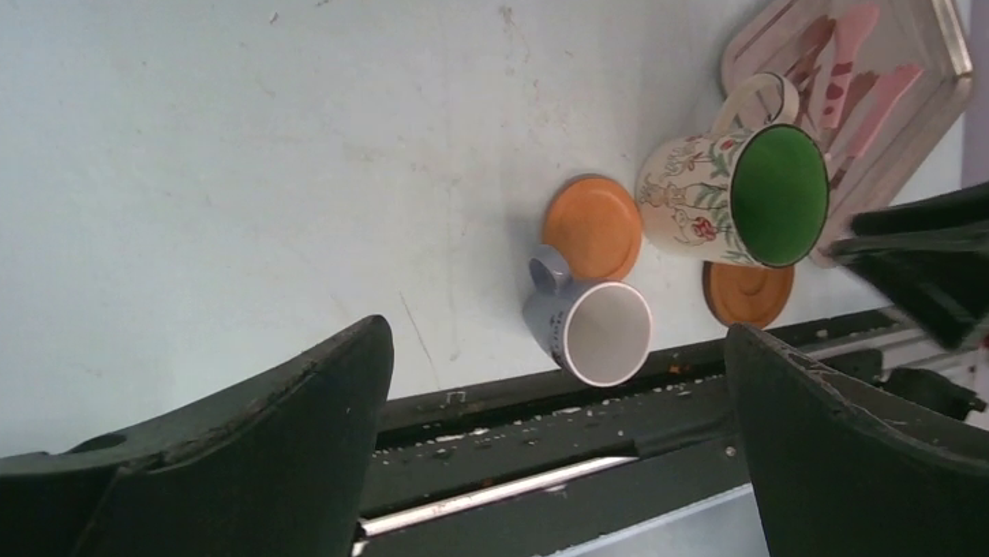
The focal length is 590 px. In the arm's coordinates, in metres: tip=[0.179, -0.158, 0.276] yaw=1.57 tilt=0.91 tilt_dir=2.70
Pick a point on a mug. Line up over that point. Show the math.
Mug: pixel (588, 314)
Going straight down, the gripper lands at: (357, 262)
Error right in the picture ~ 0.142 m
Error up in the picture ~ -0.038 m
Picture right, in the arm's axes = (cos(yaw), sin(yaw)) = (cos(1.57), sin(1.57)) = (0.001, 1.000)
Picture up, in the arm's axes = (-sin(yaw), cos(yaw)) = (-1.000, 0.001)
Move = error right * picture right + error up * picture up = 0.142 * (0.001, 1.000) + (-0.038) * (-1.000, 0.001) = (0.038, 0.142) m
Goal = tip + move = (0.179, -0.158) + (0.038, 0.142) = (0.217, -0.016) m
Distance to move = sqrt(0.038**2 + 0.142**2) = 0.147 m
Already lined up (within 0.02 m)? 0.147 >= 0.02, so no
